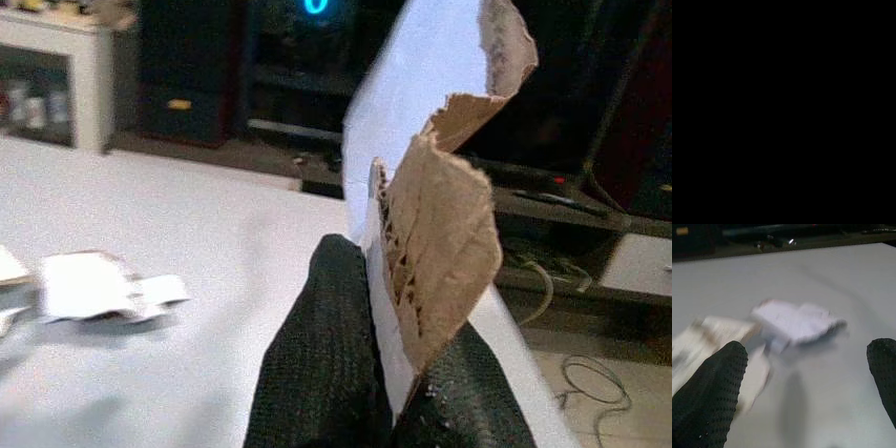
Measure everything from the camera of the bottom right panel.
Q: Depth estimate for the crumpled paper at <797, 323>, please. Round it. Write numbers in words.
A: eight inches
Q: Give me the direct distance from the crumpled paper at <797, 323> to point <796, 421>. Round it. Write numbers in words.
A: four inches
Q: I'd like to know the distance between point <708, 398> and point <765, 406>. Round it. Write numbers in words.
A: four inches
